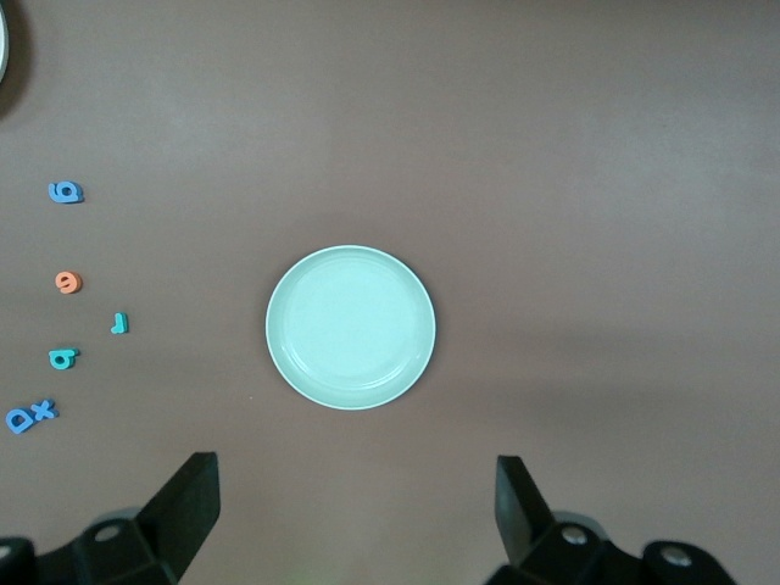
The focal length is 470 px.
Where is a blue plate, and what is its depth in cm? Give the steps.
Position in the image: (350, 322)
Opposite edges: (266, 327), (434, 327)
Size in pixels = 434 - 266 = 168 px
True size ~ 19.8 cm
Depth = focal length * true size / size in pixels = 470 * 19.8 / 168 = 55.4 cm
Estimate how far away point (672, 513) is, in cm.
61.4
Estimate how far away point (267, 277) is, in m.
0.57
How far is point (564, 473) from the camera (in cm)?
60.7
